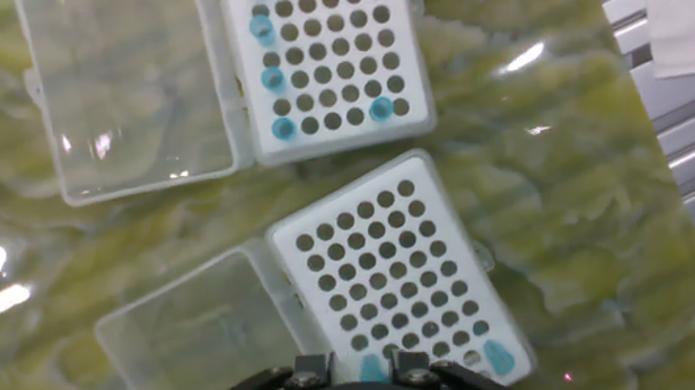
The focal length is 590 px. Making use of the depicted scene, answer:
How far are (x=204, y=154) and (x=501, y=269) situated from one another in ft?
0.58

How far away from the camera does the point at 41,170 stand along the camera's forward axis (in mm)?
325

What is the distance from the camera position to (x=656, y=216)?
1.081 ft

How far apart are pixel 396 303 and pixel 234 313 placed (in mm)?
105

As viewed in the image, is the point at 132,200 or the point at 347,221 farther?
the point at 132,200

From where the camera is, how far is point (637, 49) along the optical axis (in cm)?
32.6

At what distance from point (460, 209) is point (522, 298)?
0.203 ft

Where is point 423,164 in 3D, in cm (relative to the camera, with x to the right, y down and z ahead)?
(3.5, -1.4, 26.9)

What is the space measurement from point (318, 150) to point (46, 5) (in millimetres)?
169

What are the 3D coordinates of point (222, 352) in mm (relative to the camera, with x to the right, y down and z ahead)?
(-69, 87, 331)

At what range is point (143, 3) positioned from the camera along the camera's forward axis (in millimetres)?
320

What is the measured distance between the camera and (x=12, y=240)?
327mm

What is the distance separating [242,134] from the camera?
0.28m

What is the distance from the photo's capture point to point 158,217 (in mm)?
328

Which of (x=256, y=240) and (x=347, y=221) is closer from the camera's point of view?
(x=347, y=221)

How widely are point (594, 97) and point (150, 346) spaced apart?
281 mm

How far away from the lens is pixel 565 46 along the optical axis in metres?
0.32

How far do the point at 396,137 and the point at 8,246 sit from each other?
0.712 feet

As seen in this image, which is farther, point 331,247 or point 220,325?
point 220,325

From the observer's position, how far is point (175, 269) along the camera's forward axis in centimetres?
32.9

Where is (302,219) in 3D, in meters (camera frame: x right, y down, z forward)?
(-0.020, 0.011, 0.272)
